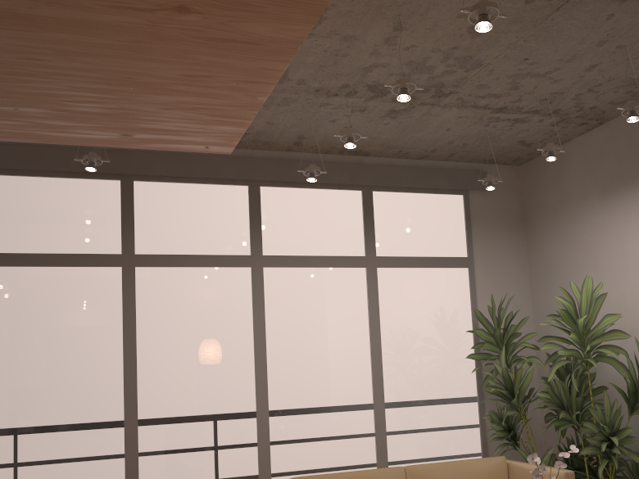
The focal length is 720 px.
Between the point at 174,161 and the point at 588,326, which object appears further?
the point at 174,161

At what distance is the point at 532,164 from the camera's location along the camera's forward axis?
683cm

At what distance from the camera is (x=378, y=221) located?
6.42 meters

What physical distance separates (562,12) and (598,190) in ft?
7.51

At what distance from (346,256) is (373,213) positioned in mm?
483

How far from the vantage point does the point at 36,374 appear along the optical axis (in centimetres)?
533

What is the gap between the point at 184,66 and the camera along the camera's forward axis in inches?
106

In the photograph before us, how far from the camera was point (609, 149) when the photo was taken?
582cm

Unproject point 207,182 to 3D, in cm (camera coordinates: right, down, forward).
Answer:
(-91, -46, 600)

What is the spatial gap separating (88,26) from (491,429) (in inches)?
183

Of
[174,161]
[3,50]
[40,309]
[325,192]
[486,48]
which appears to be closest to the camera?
[3,50]

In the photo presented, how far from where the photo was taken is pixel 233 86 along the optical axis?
9.46ft

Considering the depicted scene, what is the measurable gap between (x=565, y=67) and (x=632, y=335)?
216cm

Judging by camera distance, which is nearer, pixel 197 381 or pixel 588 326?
pixel 588 326

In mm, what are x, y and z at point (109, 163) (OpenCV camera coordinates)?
(-1631, -587, 5748)

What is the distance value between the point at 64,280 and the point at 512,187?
13.5 ft

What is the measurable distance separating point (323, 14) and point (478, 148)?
112 inches

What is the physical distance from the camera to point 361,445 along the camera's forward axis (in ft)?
19.6

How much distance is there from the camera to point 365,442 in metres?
5.99

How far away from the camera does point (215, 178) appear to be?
6.02m

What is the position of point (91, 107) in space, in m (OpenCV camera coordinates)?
(-0.93, -0.54, 3.04)

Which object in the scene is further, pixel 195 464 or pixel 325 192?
pixel 325 192

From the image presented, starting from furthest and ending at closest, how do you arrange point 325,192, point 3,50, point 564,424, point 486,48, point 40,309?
1. point 325,192
2. point 40,309
3. point 564,424
4. point 486,48
5. point 3,50
